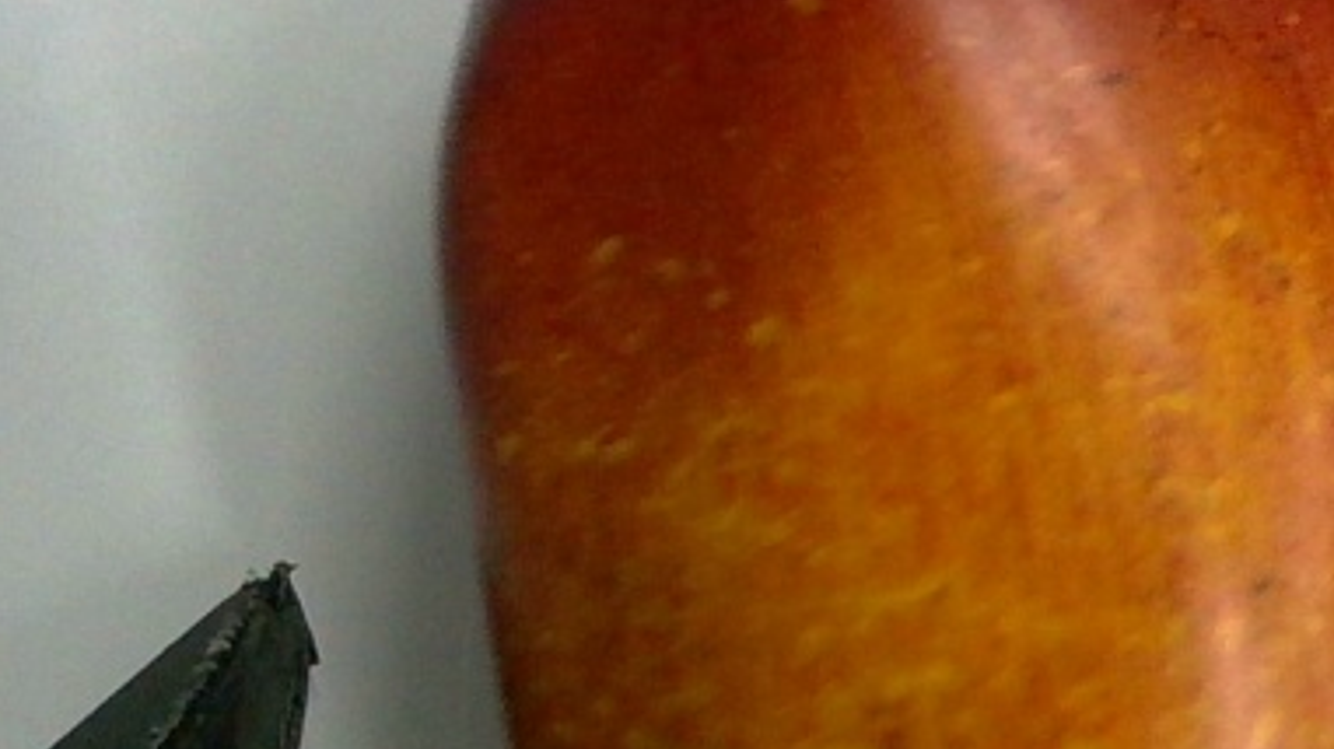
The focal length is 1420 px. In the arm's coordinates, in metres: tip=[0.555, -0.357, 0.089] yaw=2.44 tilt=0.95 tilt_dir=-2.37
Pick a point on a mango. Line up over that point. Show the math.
Mango: pixel (1006, 407)
Going straight down, the gripper lands at: (883, 608)
Offset right in the image ≈ -0.003 m
Offset up in the image ≈ 0.000 m
Image right, in the arm's axes = (cos(yaw), sin(yaw)) = (cos(2.44), sin(2.44)) = (-0.764, 0.645)
Image up, in the arm's axes = (-sin(yaw), cos(yaw)) = (-0.645, -0.764)
Move = offset right * image right + offset up * image up = -0.003 * (-0.764, 0.645) + 0.000 * (-0.645, -0.764) = (0.002, -0.002) m
Goal = tip + move = (0.555, -0.357) + (0.002, -0.002) = (0.557, -0.359) m
Distance to move = sqrt(0.002^2 + (-0.002)^2) = 0.003 m
Lined up before moving (within 0.02 m)? 0.003 < 0.02, so yes
